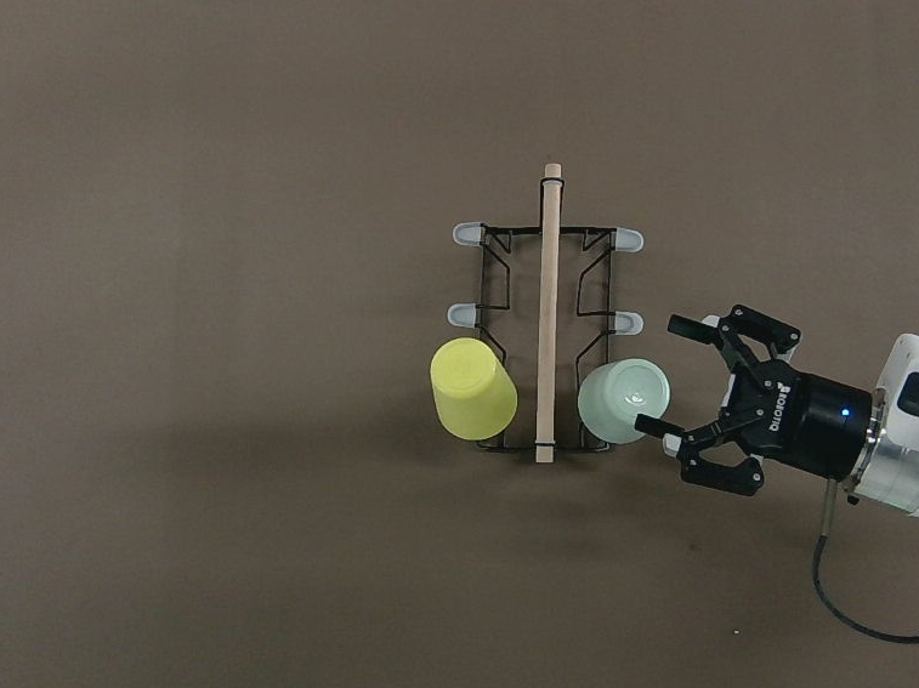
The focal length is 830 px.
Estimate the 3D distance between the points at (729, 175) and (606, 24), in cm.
20.9
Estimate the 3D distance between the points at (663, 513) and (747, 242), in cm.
29.5
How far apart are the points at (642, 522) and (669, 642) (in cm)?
11.8
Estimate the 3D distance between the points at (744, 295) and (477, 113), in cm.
34.1
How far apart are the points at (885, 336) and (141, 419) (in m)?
0.764
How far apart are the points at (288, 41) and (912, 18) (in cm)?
67.0
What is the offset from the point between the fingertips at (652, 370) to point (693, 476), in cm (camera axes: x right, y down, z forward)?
2.8, 8.1, -2.9
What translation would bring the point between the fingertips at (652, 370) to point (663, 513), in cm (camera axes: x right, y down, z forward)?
3.3, 15.1, 16.4
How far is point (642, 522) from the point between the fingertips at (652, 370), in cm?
22.9
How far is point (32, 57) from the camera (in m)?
0.890
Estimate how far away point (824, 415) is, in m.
0.616
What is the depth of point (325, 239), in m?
0.875
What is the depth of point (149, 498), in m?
0.834
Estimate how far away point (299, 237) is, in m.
0.873
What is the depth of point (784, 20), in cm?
89.8
